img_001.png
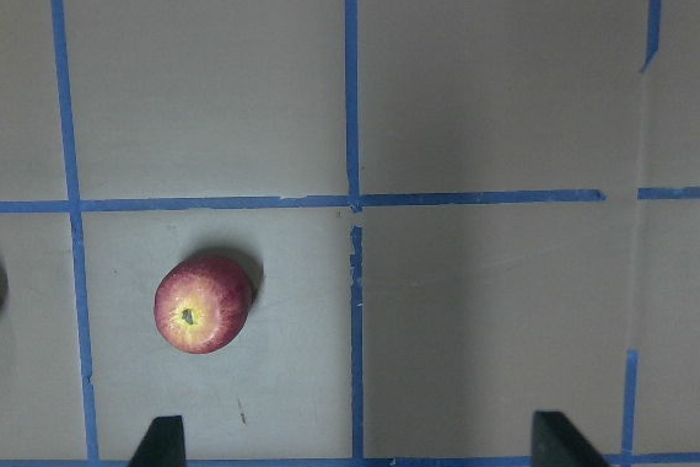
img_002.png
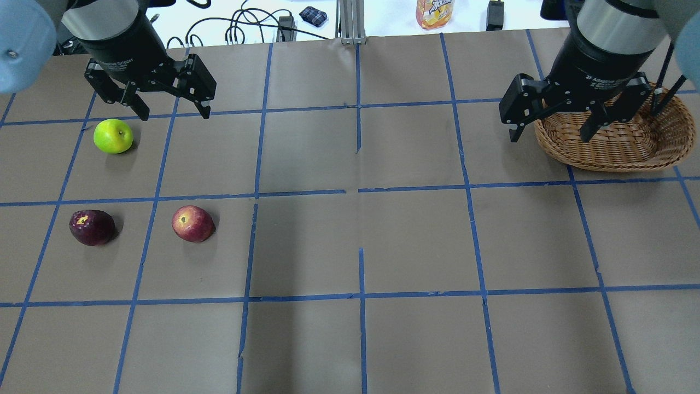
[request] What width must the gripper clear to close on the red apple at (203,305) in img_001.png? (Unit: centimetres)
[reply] 8.1
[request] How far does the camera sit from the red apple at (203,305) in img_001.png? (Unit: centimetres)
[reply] 43.3
